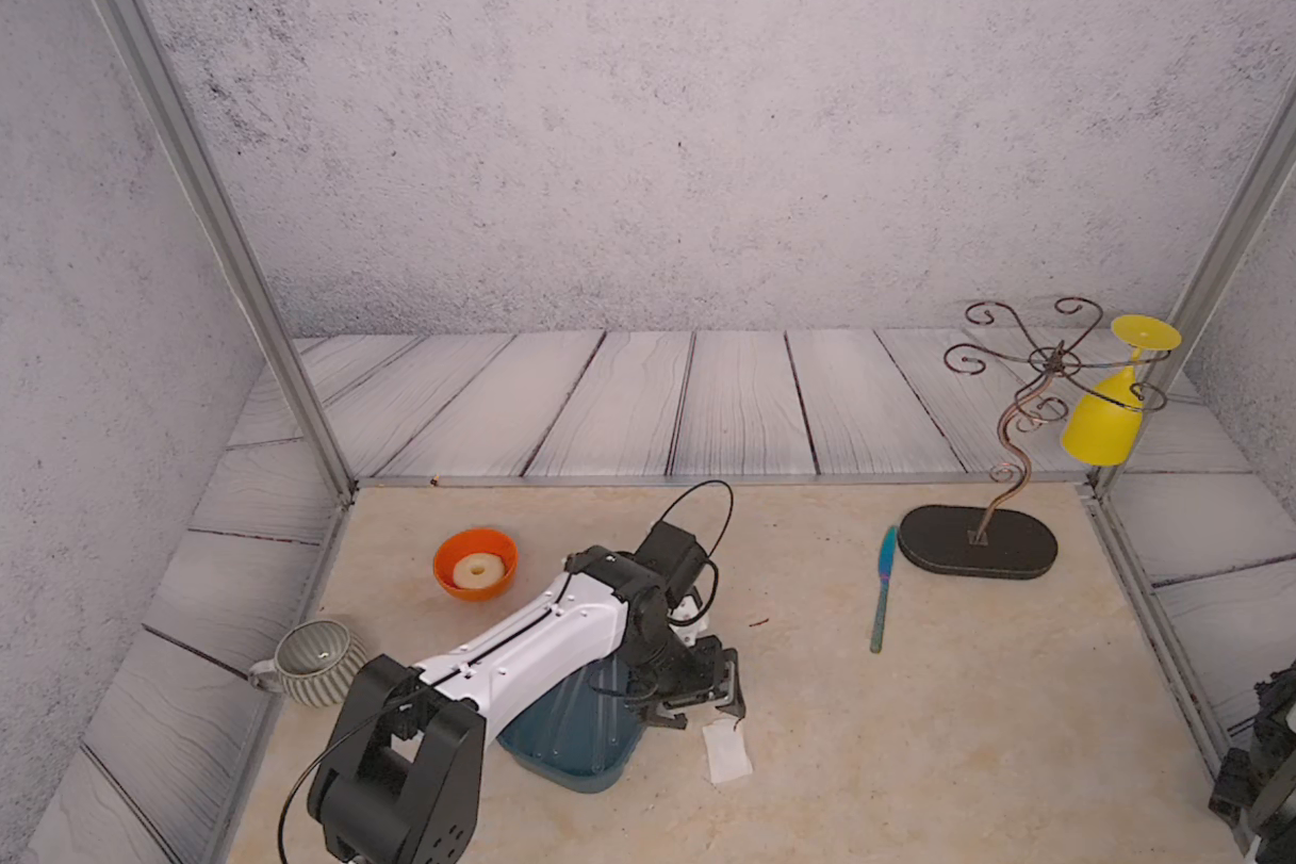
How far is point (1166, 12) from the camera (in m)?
0.802
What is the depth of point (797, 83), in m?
0.851
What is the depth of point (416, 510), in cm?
121.5
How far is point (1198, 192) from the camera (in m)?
0.937
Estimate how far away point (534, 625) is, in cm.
58.5
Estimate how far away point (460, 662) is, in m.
0.538
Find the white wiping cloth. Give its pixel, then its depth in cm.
(725, 752), 92.9 cm
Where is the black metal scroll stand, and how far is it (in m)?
(989, 540), 1.133 m
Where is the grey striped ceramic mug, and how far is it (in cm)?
(301, 667), 100.8 cm
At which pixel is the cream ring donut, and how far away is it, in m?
(472, 570), 1.077 m
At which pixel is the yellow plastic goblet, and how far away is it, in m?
(1102, 428), 0.990 m
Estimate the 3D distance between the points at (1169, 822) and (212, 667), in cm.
109.8
